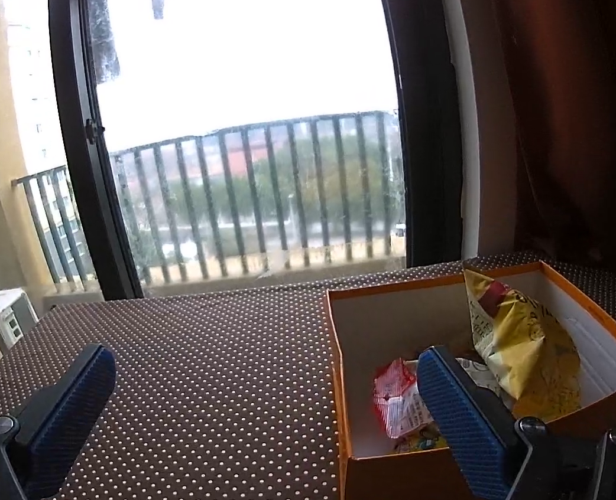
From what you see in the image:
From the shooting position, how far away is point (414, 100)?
2.302 feet

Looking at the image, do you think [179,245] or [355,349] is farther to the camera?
[179,245]

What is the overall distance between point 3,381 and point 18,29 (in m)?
2.031

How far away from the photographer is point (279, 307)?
1.978 feet

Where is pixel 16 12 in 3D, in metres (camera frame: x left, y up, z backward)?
(1.586, 1.353, -1.218)

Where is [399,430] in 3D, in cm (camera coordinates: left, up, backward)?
(-7.8, -14.6, -26.6)

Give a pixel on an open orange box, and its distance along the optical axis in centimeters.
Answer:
(396, 483), 19.8 centimeters

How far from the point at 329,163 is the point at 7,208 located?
2228mm

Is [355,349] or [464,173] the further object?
[464,173]

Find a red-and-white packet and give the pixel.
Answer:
[394, 401]

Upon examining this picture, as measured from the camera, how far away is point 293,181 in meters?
0.810

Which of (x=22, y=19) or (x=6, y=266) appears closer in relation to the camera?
(x=22, y=19)

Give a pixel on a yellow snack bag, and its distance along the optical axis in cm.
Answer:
[527, 353], 24.0 cm

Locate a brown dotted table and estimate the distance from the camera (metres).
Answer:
[219,371], 0.455 metres

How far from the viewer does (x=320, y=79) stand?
72.7 cm

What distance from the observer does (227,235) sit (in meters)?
0.836

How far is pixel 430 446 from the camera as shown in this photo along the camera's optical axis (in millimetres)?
274

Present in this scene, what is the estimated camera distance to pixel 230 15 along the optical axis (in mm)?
656

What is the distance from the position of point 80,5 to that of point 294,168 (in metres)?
0.653

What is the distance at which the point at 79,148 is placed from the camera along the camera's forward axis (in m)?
0.666

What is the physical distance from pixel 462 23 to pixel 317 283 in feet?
1.894
